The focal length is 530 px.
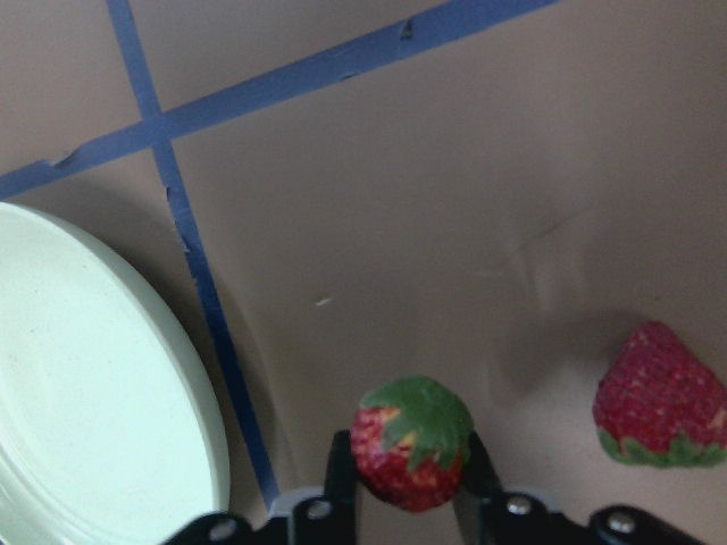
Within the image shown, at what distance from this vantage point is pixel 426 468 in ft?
0.394

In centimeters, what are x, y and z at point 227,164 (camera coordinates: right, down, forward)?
(-4.8, -3.8, 18.4)

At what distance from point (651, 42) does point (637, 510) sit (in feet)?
0.349

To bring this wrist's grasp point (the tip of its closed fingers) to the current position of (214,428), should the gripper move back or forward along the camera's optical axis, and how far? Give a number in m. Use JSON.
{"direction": "forward", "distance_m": 0.029}

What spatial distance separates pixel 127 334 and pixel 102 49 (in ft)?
0.360

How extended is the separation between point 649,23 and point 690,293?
0.069 meters

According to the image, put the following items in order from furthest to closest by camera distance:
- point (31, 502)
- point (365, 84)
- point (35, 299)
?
point (31, 502), point (35, 299), point (365, 84)

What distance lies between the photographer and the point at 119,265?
7.46 inches

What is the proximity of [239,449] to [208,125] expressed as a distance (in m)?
0.129

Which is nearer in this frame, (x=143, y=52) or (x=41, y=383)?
(x=143, y=52)

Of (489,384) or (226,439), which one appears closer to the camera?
(489,384)

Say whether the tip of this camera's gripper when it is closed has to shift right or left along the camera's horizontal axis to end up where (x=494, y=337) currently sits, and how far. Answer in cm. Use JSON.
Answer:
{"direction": "right", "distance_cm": 2.8}

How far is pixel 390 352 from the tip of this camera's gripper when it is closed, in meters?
0.037

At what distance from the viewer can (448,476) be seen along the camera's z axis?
123 mm

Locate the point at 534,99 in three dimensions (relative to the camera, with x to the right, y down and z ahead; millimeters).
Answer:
(45, -46, 140)

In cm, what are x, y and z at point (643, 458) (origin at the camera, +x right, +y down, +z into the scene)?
(6.7, 4.4, 12.6)

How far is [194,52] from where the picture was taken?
176 millimetres

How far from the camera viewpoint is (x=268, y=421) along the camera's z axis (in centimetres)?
21.0

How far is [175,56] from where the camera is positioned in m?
0.179

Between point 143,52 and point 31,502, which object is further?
point 31,502

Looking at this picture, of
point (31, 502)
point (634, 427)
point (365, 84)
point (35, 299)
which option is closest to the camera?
point (634, 427)

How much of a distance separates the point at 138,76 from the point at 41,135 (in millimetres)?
60

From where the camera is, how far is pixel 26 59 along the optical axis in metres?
0.206

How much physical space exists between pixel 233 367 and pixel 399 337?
0.237 ft

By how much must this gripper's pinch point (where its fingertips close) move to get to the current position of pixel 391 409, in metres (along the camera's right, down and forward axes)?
(-0.006, -0.026, -0.035)

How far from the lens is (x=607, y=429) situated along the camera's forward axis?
13.2 cm

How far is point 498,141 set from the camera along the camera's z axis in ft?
0.480
